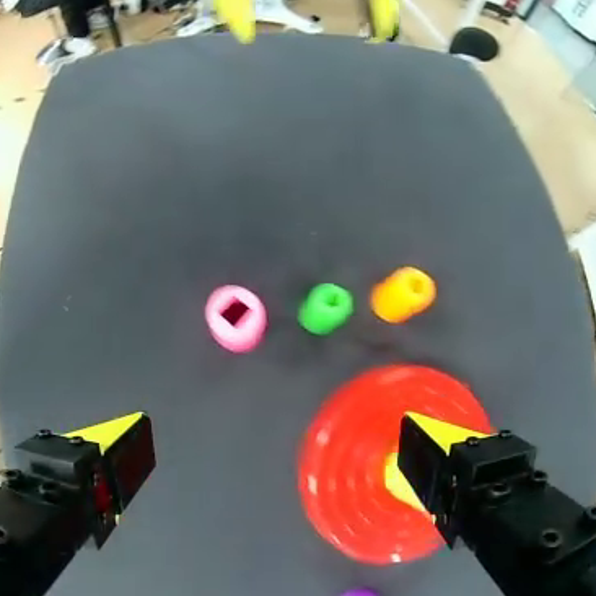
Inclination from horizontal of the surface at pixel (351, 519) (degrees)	2°
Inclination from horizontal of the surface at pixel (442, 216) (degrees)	0°
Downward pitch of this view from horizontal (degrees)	73°
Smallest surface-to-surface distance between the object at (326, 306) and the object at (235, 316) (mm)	25 millimetres
